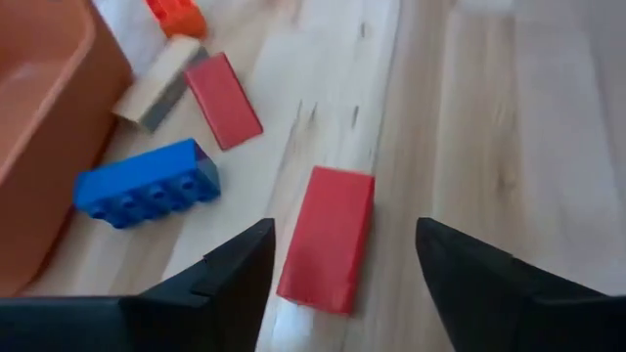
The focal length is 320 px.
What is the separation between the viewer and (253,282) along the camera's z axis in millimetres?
81

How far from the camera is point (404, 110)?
19.5 cm

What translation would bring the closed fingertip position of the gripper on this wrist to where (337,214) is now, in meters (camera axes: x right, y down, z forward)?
(-0.001, -0.004, 0.028)

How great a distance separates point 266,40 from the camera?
24.0 cm

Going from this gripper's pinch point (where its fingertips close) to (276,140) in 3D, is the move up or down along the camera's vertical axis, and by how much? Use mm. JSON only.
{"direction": "up", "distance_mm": 43}

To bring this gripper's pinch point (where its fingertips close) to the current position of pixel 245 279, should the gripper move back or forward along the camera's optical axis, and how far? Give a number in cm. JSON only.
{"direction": "back", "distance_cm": 3.5}

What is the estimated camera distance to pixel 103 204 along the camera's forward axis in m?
0.158

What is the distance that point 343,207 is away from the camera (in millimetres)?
139

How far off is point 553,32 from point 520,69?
0.137ft

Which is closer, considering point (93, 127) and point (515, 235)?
point (515, 235)

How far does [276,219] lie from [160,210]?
0.065 meters

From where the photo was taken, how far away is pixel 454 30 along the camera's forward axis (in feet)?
0.722

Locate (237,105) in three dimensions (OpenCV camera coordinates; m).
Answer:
(-0.050, -0.047, 0.201)

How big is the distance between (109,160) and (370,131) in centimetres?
17.0

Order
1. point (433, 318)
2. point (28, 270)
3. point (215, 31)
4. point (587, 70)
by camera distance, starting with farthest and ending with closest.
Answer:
point (215, 31), point (587, 70), point (28, 270), point (433, 318)

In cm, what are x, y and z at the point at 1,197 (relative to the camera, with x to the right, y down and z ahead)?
(-14.5, 0.8, 14.5)

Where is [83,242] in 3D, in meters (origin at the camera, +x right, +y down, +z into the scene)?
(-0.135, 0.037, 0.182)

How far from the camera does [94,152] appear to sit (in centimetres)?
19.9

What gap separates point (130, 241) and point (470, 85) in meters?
0.224

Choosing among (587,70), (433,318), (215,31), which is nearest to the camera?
(433,318)

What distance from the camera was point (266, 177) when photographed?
0.186 m

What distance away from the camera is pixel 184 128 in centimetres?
21.1

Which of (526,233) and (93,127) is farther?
(93,127)

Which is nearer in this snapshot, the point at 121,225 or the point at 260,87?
the point at 121,225

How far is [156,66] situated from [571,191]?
0.265 meters

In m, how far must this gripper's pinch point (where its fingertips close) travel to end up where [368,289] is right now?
0.056

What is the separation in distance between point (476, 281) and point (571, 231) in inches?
4.58
